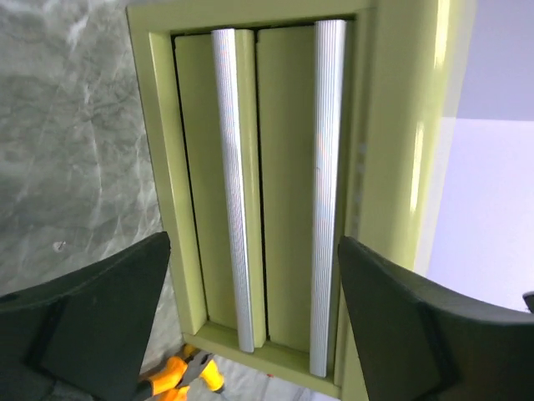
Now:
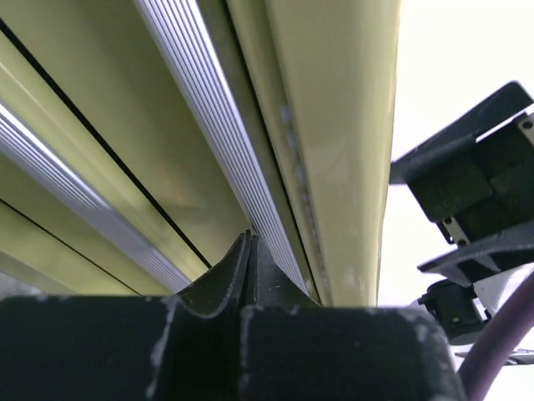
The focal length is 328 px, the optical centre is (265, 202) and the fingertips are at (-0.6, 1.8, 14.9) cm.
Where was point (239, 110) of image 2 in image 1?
[337, 165]
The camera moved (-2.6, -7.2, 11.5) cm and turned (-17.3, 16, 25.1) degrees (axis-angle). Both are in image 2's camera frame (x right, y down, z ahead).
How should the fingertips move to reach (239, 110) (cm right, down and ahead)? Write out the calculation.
Match in image 1: (337, 165)
Lens distortion: small
Corrected for the turn = (337, 165) rotated by (17.3, -16, -25.1) degrees = (202, 52)
Shift in y = 52 - 110 = -58 px
Pixels from centre = 52 - 202 = -150 px
Depth = (focal length * move down - pixels from centre * move ahead) / shift = (328 * (-7.2) - (-150) * 11.5) / (-58) = (-2361.6 - (-1725)) / (-58) = -636.6 / (-58) = 11.0 cm
Right of the camera = (x - centre x) * depth / focal length = (239 - 265) * 11.0 / 328 = -0.9 cm
Down from the camera = (y - centre y) * depth / focal length = (110 - 202) * 11.0 / 328 = -3.1 cm
From the fingertips = (right, down, depth) - fingertips = (-0.9, -3.1, 11.0) - (-0.6, 1.8, 14.9) = (-0.3, -4.9, -3.9) cm
Is that point where the fingertips would close? no
